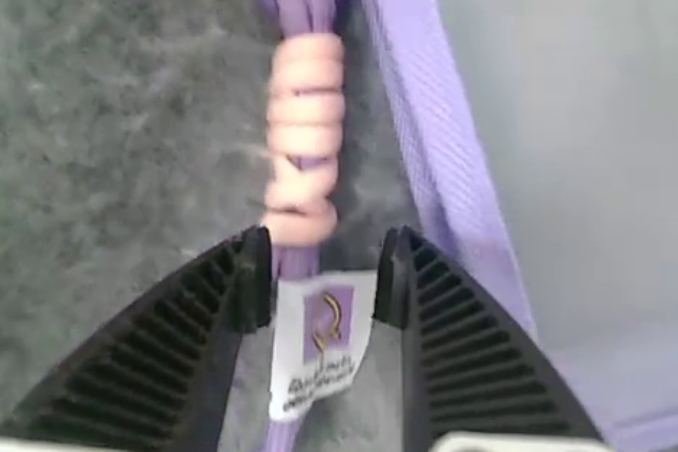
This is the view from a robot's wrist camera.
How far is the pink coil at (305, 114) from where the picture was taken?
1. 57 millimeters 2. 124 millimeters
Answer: 2.
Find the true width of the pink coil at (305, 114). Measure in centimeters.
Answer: 1.5 centimeters
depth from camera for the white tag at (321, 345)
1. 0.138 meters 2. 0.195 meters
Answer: 1.
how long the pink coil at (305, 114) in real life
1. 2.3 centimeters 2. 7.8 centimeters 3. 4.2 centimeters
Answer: 3.
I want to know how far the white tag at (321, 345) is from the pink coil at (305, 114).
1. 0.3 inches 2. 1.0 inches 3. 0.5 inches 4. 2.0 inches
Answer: 4.
